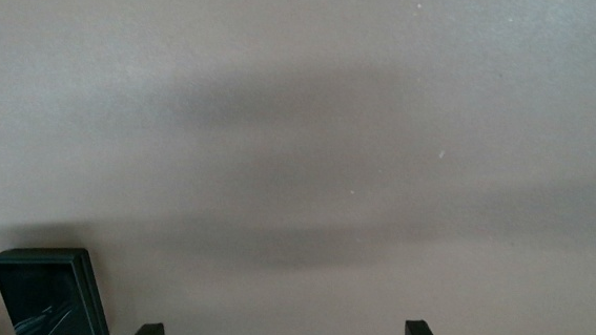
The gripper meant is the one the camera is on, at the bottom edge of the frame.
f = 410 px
Question: Estimate the left/right move needed to align the gripper with the black phone located at (47,284).
[A] right by 7.2 in [B] left by 7.2 in
Answer: [B]

Question: How far is the black phone located at (47,284) from me, looking through this camera?
[A] 33.3 in [B] 16.6 in [C] 23.5 in [D] 11.7 in
Answer: [D]

